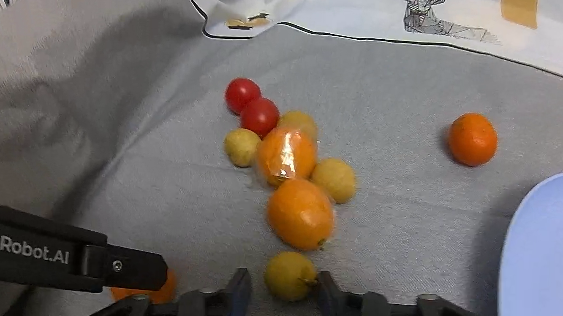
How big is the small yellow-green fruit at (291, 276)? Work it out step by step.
Real size: about 2.7 cm
Opposite edges: (268, 261), (310, 289)
Size in pixels = sqrt((310 - 268)^2 + (289 - 261)^2) = 50 px
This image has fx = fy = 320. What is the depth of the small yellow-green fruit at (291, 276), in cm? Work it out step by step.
Depth = focal length * real size / size in pixels = 320 * 2.7 / 50 = 17.3 cm
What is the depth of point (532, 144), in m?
0.21
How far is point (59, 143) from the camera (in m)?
0.21
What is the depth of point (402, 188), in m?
0.20
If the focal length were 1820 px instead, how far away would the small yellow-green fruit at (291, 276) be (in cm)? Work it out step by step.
Depth = focal length * real size / size in pixels = 1820 * 2.7 / 50 = 98.3 cm
